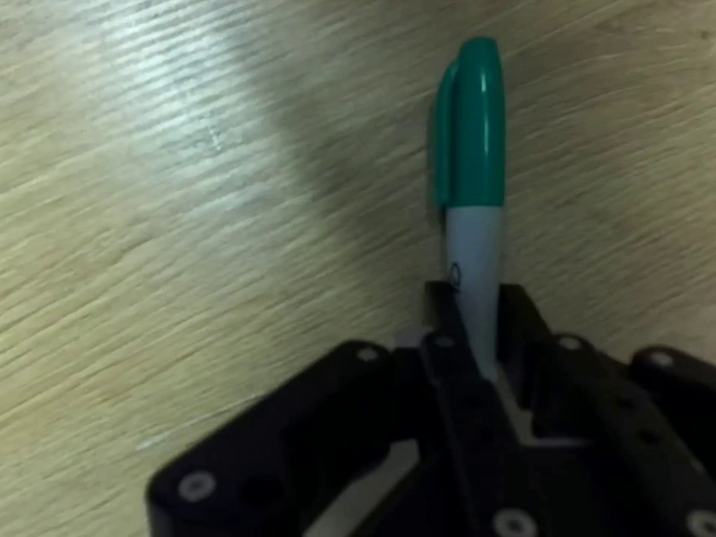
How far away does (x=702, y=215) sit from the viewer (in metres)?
0.207

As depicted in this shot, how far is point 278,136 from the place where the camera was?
0.631 ft

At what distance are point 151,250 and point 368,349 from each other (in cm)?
10.4

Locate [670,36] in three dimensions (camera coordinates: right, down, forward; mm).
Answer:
(117, -87, 204)

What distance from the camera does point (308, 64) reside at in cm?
19.3

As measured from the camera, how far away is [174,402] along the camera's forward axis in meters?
0.193

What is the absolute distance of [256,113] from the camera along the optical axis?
19.2cm

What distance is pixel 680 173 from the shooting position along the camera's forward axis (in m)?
0.206

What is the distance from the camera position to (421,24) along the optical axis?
196 millimetres

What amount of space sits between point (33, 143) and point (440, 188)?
0.448ft

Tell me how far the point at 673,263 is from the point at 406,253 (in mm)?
103

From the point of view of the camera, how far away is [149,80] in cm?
18.8

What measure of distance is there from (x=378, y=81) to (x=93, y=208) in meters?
0.108

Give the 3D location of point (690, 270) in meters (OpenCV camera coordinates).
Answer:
(0.127, 0.001, 0.208)

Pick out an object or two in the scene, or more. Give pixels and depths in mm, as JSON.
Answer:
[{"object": "glossy plastic cap", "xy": [480, 122], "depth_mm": 165}]
